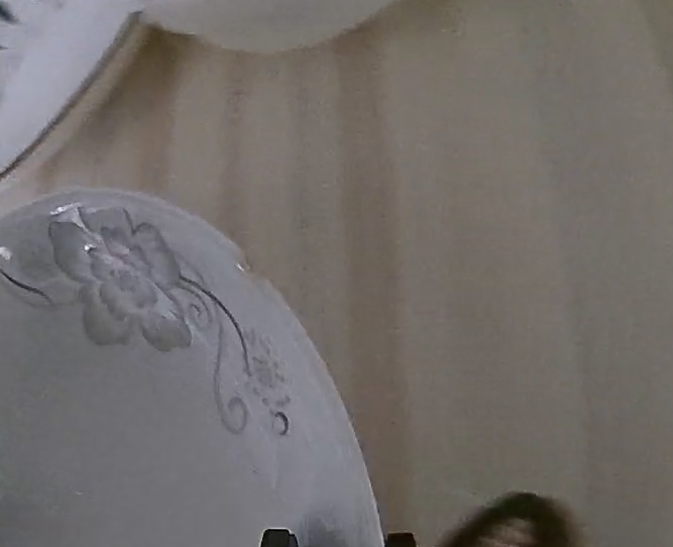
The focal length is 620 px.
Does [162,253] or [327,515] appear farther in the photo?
[162,253]

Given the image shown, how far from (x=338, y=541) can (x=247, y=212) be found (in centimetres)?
11.3

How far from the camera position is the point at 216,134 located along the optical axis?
0.207 metres

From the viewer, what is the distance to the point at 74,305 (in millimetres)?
161

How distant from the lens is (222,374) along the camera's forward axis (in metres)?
0.142

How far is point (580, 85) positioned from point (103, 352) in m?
0.148

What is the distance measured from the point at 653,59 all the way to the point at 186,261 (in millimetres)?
133

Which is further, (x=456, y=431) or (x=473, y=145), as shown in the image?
(x=473, y=145)

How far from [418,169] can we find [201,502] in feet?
0.341

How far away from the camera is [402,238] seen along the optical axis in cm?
16.5

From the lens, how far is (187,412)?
0.147 m

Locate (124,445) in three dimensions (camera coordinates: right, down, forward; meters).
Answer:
(-0.057, 0.044, 0.154)

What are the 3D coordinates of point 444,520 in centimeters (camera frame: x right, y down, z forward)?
(2.6, 5.8, 13.8)

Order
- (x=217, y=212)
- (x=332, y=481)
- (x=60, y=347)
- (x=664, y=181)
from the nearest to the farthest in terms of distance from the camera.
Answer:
(x=332, y=481), (x=664, y=181), (x=60, y=347), (x=217, y=212)

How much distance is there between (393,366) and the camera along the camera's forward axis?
6.10 inches

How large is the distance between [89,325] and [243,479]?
6.3 centimetres

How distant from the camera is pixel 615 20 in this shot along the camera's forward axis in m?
0.157

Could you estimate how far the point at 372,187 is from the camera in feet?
0.569

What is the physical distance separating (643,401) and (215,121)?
0.159 meters

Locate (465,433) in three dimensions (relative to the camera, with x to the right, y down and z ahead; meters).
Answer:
(0.031, 0.037, 0.142)

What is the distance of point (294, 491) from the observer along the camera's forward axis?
0.396ft

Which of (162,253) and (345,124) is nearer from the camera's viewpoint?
(162,253)

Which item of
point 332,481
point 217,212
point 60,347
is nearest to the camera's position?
point 332,481
